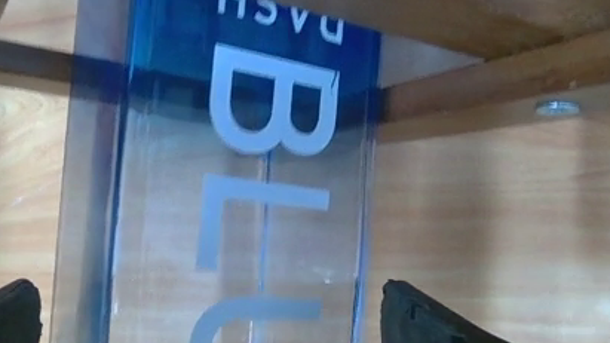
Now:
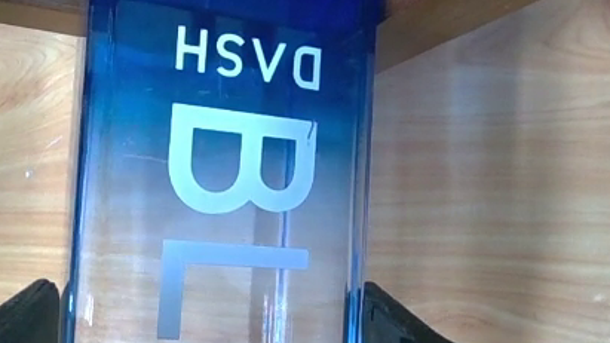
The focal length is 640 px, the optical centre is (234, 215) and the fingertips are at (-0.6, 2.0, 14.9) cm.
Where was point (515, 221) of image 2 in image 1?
[469, 272]
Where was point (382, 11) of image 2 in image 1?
[384, 113]
